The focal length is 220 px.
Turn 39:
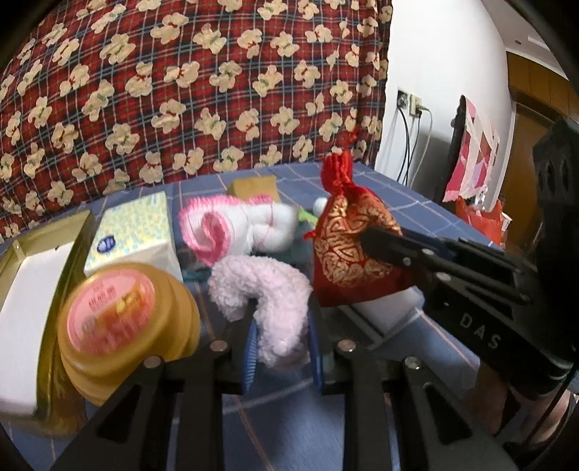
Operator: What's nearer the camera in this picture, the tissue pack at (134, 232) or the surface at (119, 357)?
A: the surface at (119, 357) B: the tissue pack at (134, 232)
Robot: A: the surface at (119, 357)
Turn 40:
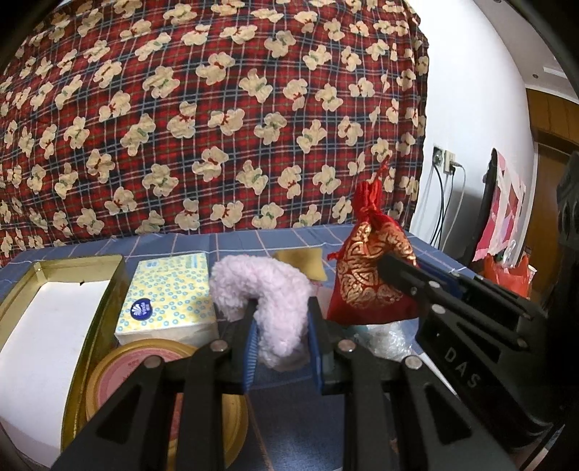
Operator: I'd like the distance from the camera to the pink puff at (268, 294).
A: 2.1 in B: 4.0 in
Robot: B: 4.0 in
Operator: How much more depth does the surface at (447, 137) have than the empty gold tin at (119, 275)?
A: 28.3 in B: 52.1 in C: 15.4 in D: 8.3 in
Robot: C: 15.4 in
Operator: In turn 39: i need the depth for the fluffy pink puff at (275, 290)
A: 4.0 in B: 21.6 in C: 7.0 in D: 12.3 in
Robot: A: 4.0 in
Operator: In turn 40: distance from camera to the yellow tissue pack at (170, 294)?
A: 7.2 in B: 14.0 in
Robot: A: 7.2 in
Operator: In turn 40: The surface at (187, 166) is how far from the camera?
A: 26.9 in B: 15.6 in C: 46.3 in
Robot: B: 15.6 in
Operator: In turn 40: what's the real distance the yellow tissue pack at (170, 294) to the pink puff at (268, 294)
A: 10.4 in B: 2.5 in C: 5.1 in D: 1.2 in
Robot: C: 5.1 in
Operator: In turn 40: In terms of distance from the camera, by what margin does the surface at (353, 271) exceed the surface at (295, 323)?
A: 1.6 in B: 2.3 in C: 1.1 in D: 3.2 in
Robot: B: 2.3 in
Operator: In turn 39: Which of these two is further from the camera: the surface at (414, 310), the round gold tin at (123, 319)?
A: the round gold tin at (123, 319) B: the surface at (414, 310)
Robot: B: the surface at (414, 310)
